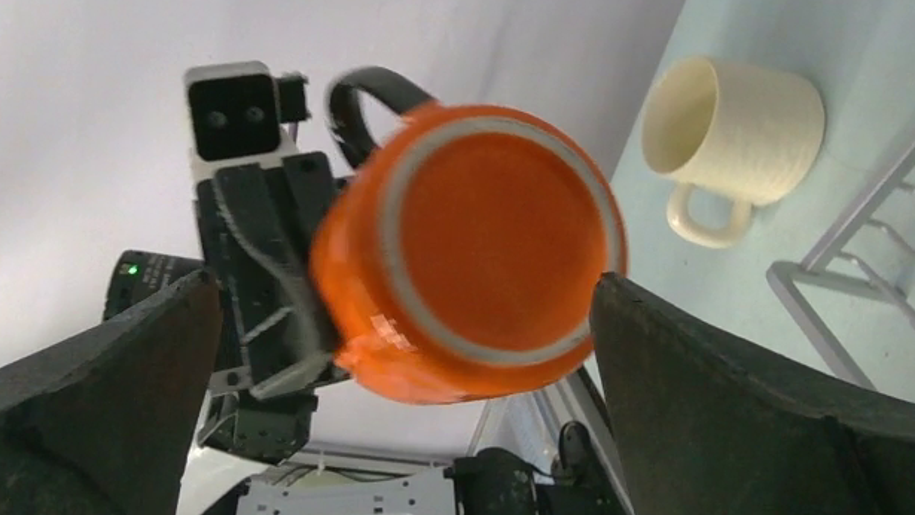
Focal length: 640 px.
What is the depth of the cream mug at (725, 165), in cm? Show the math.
Actual span ≈ 13.1 cm
Endpoints: (709, 247), (746, 64)
Span in the image = √((746 - 709)² + (247 - 64)²) = 187 px
Distance = focal length × actual span / span in the image = 640 × 13.1 / 187 = 44.8 cm
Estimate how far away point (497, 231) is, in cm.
17.7
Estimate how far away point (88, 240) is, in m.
0.753
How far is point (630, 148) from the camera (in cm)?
68.5
